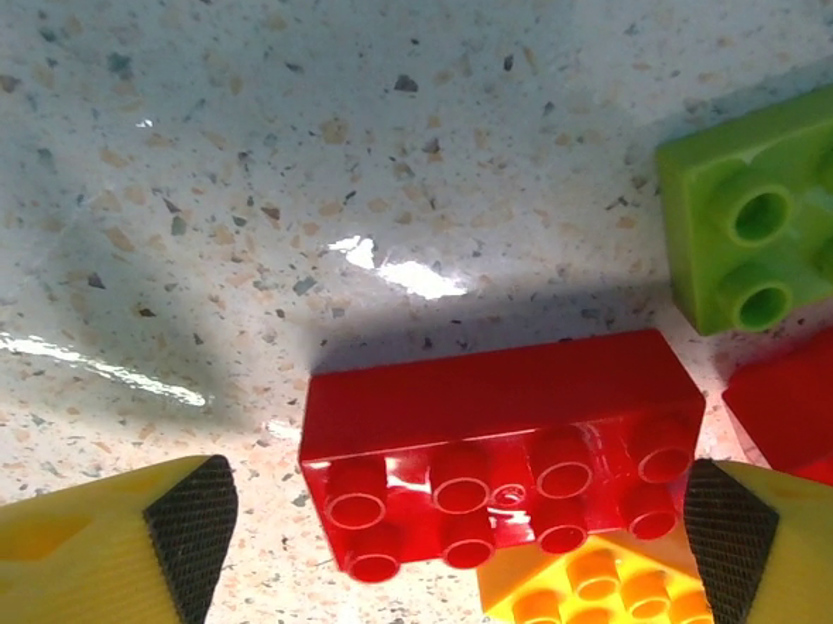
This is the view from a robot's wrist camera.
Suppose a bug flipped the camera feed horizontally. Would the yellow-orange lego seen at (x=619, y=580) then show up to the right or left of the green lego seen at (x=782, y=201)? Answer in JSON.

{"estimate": "right"}

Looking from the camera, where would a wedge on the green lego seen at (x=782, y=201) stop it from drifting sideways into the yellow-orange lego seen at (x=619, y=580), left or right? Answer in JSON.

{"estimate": "left"}

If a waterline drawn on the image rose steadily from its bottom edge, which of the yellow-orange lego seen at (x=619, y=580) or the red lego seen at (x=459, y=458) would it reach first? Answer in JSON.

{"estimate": "the yellow-orange lego"}

